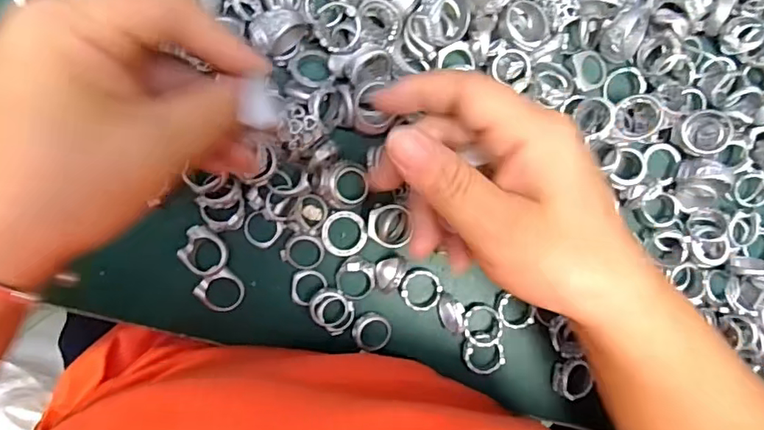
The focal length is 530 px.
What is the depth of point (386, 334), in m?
0.301
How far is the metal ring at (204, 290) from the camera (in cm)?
29.3
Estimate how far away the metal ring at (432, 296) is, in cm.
30.6
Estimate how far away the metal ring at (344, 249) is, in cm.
29.8
